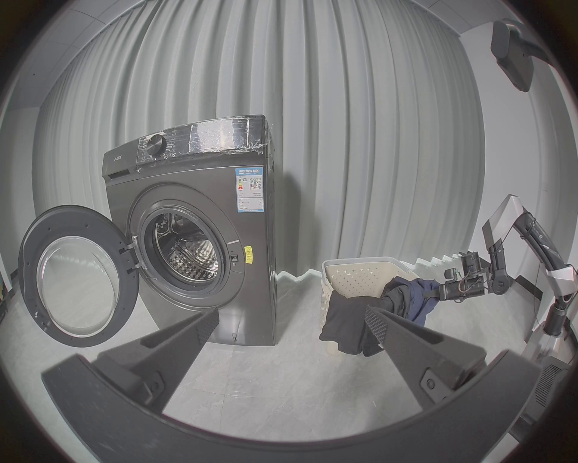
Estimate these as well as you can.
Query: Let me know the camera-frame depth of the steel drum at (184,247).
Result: approx. 741 millimeters
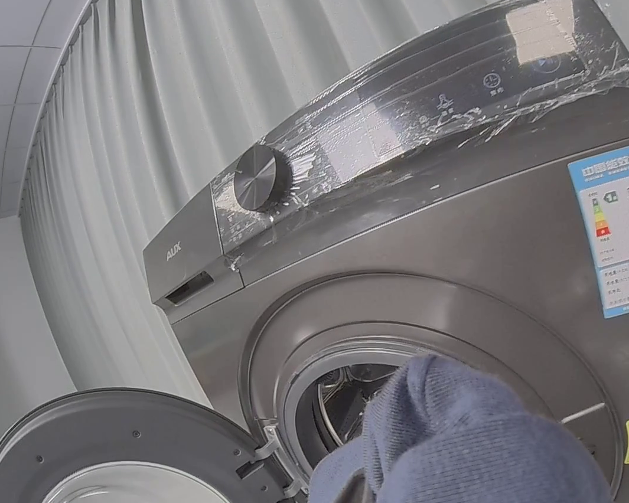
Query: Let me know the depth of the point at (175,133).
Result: approx. 1163 millimeters
